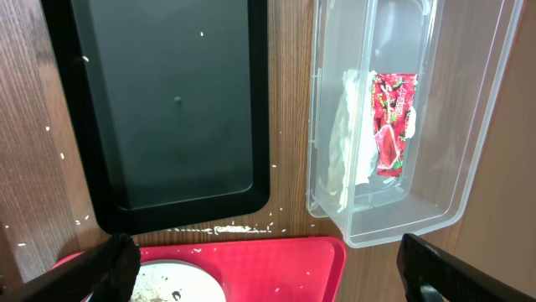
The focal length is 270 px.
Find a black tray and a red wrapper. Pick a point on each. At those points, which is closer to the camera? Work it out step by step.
Black tray: at (164, 80), depth ≈ 28.7 cm
Red wrapper: at (394, 85), depth ≈ 33.5 cm
Comparison: 28.7 < 33.5
Closer to the camera: black tray
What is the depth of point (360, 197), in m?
0.426
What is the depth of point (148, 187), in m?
0.315
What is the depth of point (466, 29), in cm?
33.4
